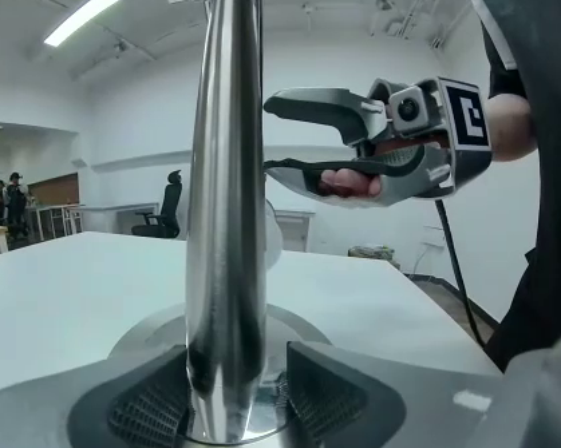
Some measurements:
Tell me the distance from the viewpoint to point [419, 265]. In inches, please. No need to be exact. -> about 97 in
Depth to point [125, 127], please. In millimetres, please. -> about 2482 mm
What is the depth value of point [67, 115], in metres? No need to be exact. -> about 2.08 m
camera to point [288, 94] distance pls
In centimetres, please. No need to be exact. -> about 14 cm
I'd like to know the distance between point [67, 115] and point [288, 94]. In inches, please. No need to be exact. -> about 175 in
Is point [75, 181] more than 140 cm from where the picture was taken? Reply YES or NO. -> YES
